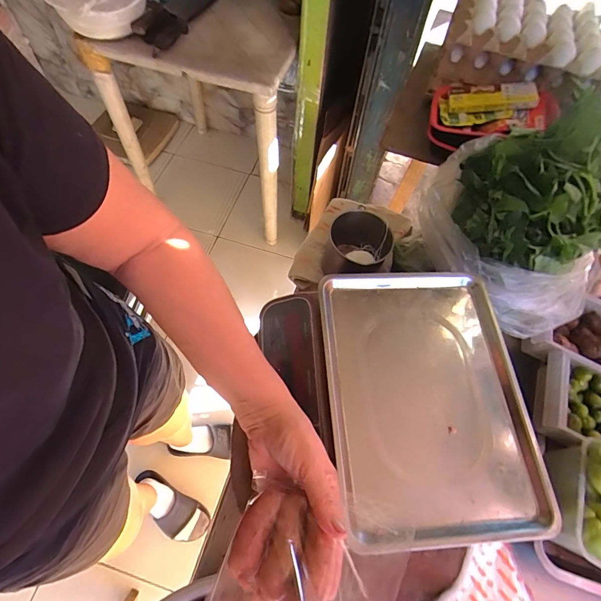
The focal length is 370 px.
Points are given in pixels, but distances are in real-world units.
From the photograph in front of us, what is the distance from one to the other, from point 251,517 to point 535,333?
508 mm

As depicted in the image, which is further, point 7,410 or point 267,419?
point 267,419

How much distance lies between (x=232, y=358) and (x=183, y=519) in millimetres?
939

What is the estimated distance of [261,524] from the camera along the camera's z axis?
0.31 metres

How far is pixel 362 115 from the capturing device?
111.0cm

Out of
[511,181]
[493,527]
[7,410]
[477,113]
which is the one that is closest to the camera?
[7,410]

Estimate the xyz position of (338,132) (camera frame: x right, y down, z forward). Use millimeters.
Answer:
(120, -529, 1169)

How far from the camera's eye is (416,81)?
896 millimetres

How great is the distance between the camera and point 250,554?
29.4 centimetres

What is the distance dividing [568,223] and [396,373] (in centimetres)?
33.3

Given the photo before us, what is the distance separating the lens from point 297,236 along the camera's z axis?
5.036ft

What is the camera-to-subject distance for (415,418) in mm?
447

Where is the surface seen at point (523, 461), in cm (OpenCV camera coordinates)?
(25.7, 18.7, 42.6)

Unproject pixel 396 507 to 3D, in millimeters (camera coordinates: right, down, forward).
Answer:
(105, 227, 399)

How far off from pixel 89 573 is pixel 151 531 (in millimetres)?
175

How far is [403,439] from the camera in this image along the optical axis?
0.44 meters

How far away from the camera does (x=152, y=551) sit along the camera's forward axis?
40.32 inches

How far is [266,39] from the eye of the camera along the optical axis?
42.02 inches

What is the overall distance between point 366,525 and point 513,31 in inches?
32.98

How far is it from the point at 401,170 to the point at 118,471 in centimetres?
171.4

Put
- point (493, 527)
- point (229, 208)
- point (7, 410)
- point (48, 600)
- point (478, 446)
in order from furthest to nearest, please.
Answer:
point (229, 208) → point (48, 600) → point (478, 446) → point (493, 527) → point (7, 410)

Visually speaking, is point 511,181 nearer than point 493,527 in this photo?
No
